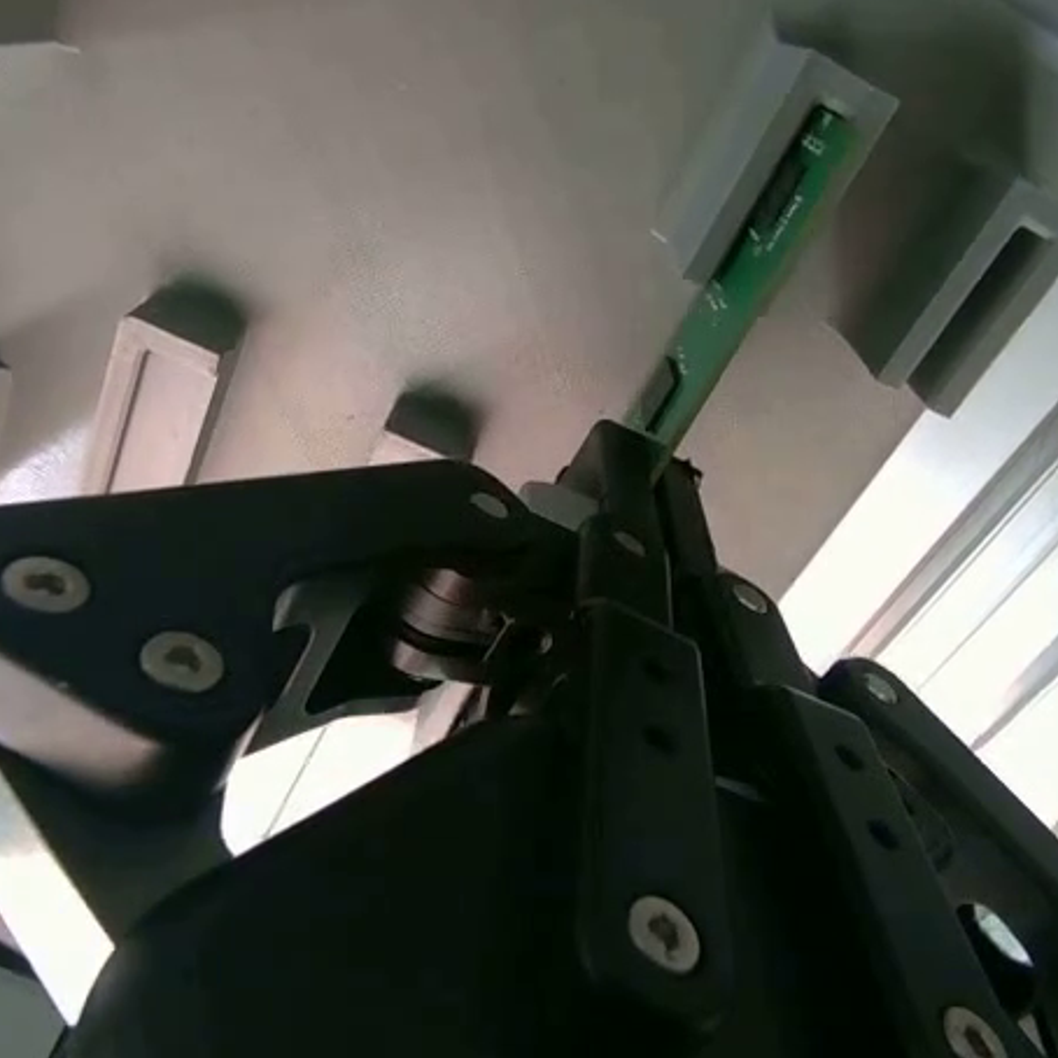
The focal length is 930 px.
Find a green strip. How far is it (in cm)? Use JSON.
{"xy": [735, 301], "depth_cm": 14.4}
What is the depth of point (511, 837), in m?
0.077
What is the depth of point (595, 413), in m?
0.176
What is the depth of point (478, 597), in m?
0.112
